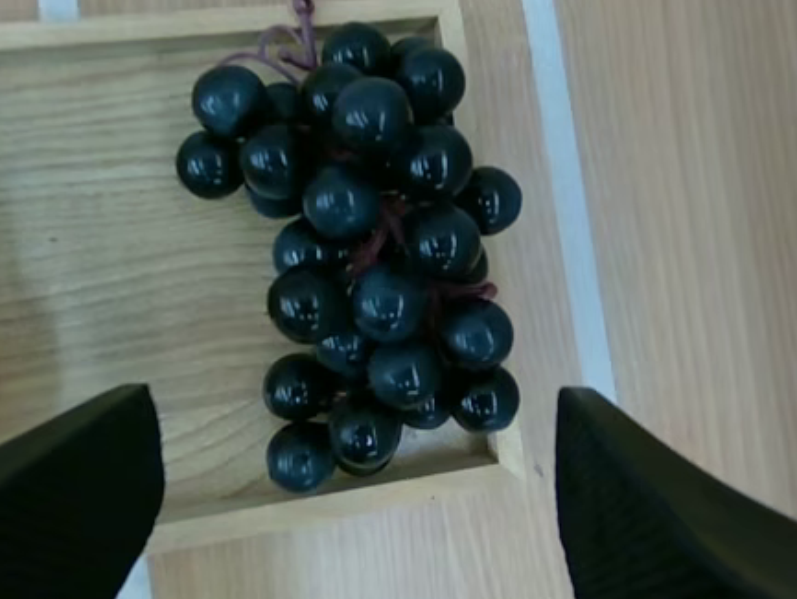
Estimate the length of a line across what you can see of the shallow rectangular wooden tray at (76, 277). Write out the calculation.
True size ≈ 16.0 cm
Edge pixels: (132, 18), (240, 536)
Size in the image = √((240 - 132)² + (536 - 18)²) = 529 px
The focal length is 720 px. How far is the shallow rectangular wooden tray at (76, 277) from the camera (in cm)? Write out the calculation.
Depth = focal length · true size / size in the image = 720 · 16.0 / 529 = 21.8 cm
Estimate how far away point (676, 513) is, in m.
0.072
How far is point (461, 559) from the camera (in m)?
0.246
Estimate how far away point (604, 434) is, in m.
0.095
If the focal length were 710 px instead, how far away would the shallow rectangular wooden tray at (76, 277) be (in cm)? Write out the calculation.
Depth = focal length · true size / size in the image = 710 · 16.0 / 529 = 21.5 cm
